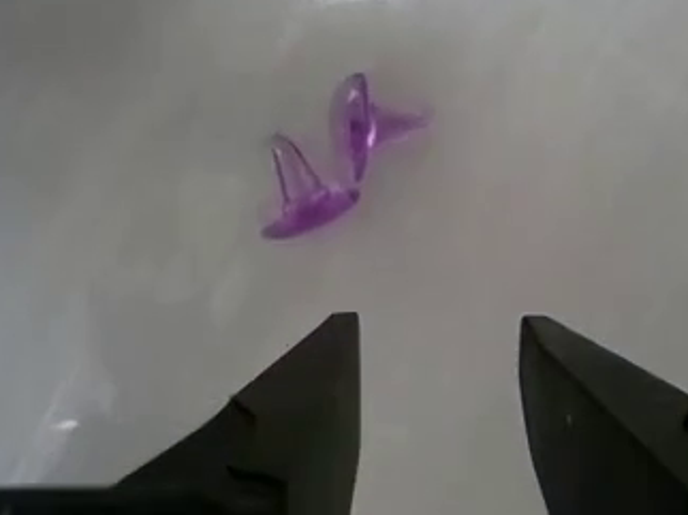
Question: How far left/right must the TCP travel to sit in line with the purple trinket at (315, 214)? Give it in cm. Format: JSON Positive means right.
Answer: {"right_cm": -2.6}

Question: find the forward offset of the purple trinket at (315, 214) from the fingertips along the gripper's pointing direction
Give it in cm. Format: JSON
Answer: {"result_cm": 6.5}

